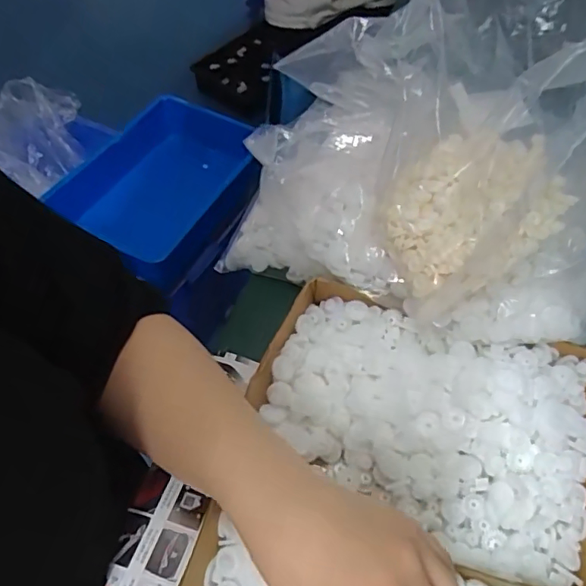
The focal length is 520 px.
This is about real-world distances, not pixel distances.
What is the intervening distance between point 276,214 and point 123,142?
76.6cm

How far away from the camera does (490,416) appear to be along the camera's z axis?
0.391 meters

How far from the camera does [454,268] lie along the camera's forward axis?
0.393 meters

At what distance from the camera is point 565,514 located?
1.151 ft

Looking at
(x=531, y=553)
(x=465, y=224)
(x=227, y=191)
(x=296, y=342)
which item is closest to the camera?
(x=531, y=553)

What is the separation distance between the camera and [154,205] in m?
1.187

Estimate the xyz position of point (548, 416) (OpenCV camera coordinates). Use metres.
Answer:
(0.199, 0.096, 0.383)

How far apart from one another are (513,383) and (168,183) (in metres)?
0.936

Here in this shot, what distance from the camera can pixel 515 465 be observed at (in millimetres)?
373

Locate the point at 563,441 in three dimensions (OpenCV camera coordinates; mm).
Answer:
(207, 114, 374)

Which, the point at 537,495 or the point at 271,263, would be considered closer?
the point at 537,495

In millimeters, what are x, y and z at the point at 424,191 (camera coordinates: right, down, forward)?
(110, -84, 434)

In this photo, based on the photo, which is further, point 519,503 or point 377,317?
point 377,317

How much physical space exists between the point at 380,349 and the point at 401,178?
0.485 ft

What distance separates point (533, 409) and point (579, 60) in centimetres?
26.4

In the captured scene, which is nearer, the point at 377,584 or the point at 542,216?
the point at 377,584

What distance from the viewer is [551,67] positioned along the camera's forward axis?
38.2 centimetres

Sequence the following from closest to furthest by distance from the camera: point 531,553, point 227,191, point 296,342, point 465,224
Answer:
point 531,553 < point 465,224 < point 296,342 < point 227,191

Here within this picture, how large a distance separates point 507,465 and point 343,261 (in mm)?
217

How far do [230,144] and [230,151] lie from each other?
0.015m

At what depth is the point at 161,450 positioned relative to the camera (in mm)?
337

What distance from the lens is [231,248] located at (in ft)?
1.776

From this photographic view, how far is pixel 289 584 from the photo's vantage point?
0.812 ft
